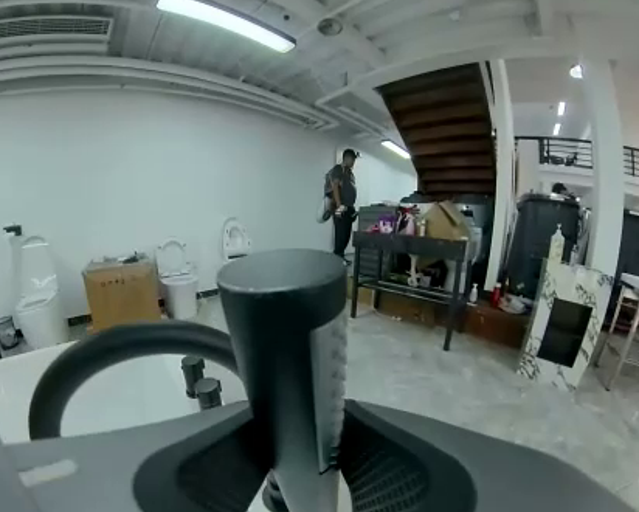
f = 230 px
### Locate a black curved pipe with one point.
(110, 349)

### What is the distance between the camera and the spot at pixel (120, 211) (feet)?
6.8

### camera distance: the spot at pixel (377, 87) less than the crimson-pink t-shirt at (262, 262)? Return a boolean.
no crimson-pink t-shirt visible

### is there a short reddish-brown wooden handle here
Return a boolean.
false

